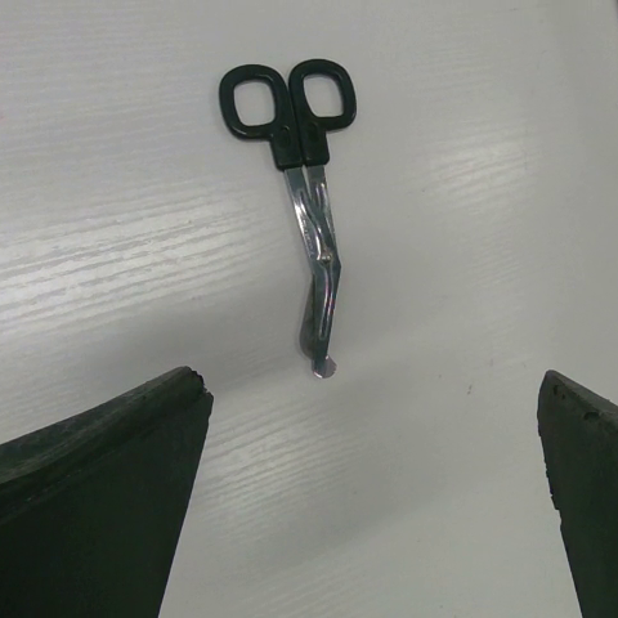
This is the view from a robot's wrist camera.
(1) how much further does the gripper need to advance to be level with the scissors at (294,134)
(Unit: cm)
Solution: 14.2
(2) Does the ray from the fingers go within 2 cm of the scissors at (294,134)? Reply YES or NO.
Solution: NO.
